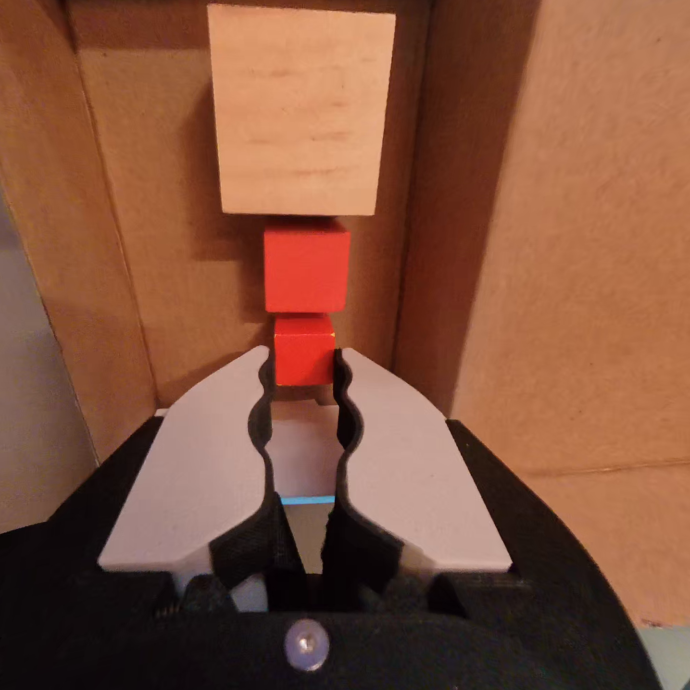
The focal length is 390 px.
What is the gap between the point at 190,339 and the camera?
0.150 metres

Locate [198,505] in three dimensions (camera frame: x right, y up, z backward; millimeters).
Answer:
(-28, -30, -68)

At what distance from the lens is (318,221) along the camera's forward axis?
12.2cm

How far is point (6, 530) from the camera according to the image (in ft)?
0.580

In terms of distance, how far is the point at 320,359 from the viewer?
135 millimetres

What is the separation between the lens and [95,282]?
11.1cm

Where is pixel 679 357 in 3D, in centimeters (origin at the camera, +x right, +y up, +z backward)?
(9.5, -0.5, -12.3)

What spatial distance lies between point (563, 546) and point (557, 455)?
0.071 meters

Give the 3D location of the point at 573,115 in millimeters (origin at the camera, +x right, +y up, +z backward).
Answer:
(46, 47, -91)

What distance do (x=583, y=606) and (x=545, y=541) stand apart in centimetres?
1.1

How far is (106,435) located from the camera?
0.361 feet

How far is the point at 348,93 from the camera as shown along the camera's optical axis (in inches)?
3.63

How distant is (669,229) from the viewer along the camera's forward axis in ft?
0.347

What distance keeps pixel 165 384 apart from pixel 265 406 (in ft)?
0.264

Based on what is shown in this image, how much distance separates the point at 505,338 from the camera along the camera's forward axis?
11.1 cm

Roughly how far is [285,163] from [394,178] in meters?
0.053
